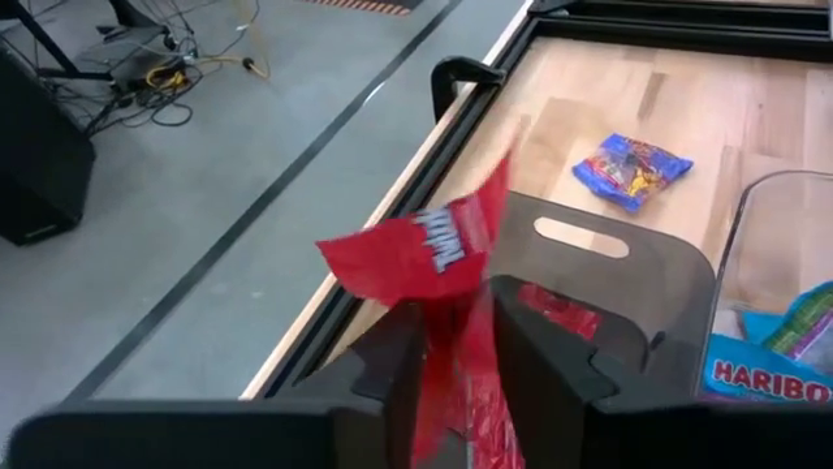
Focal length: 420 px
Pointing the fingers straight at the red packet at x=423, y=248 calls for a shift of 0.9cm to the left and 2.0cm up.
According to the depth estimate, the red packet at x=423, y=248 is 9.7cm from the camera.
